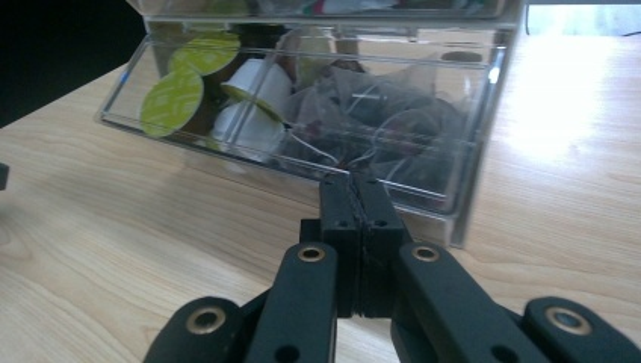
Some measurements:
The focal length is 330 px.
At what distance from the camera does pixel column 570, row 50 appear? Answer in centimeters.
Depth: 38.0 cm.

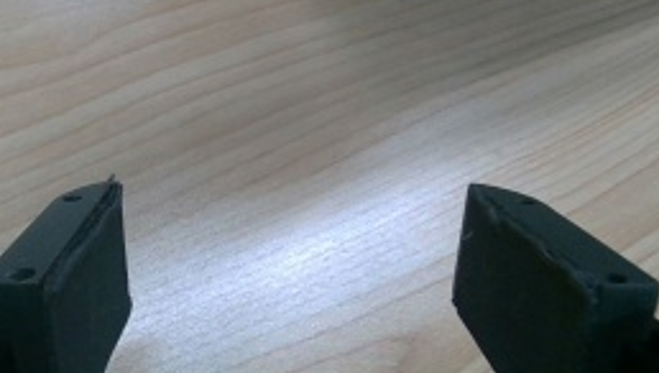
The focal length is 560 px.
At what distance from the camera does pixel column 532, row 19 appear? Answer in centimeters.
Depth: 23.0 cm.

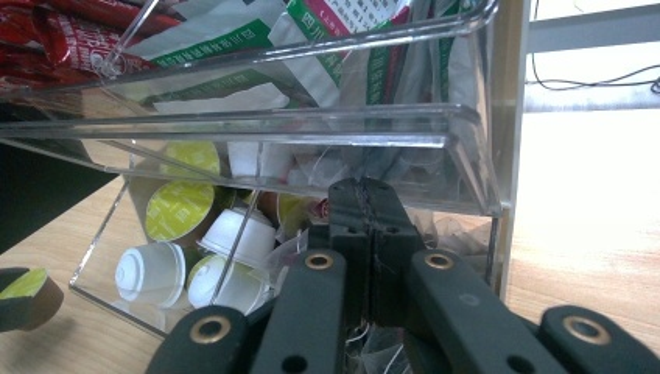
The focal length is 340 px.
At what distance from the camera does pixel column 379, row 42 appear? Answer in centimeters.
Depth: 6.6 cm.

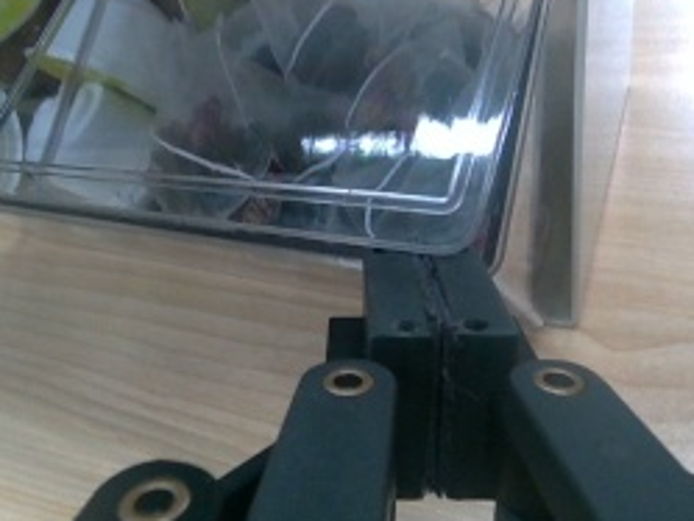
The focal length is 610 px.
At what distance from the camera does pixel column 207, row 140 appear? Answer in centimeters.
Depth: 16.0 cm.

